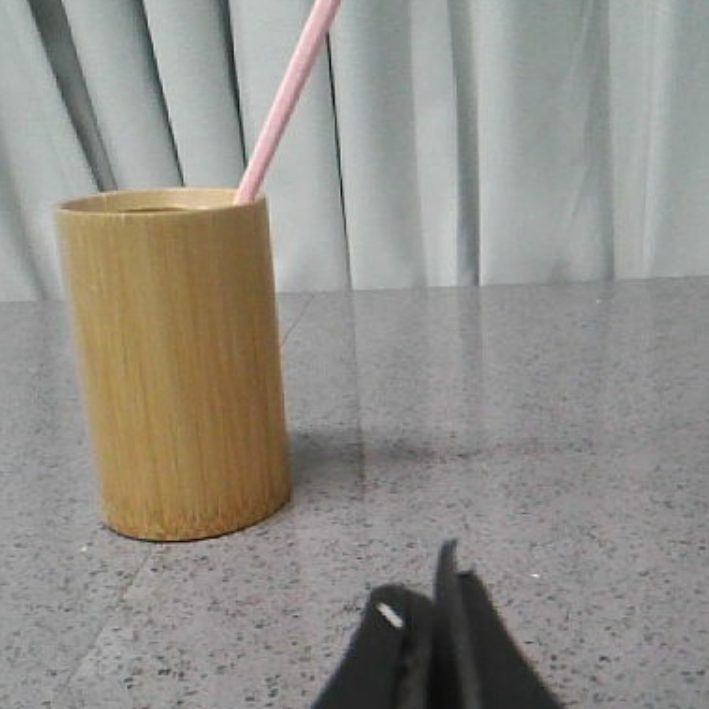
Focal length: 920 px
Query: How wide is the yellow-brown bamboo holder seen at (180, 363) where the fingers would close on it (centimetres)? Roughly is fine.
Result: 8 cm
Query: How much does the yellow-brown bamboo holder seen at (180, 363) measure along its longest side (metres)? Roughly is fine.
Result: 0.15 m
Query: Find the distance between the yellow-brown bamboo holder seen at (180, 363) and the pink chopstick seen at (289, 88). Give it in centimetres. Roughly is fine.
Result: 11 cm
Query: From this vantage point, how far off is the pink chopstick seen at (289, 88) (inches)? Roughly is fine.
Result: 14 in
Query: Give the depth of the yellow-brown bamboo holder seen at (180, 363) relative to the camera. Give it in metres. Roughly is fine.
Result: 0.35 m
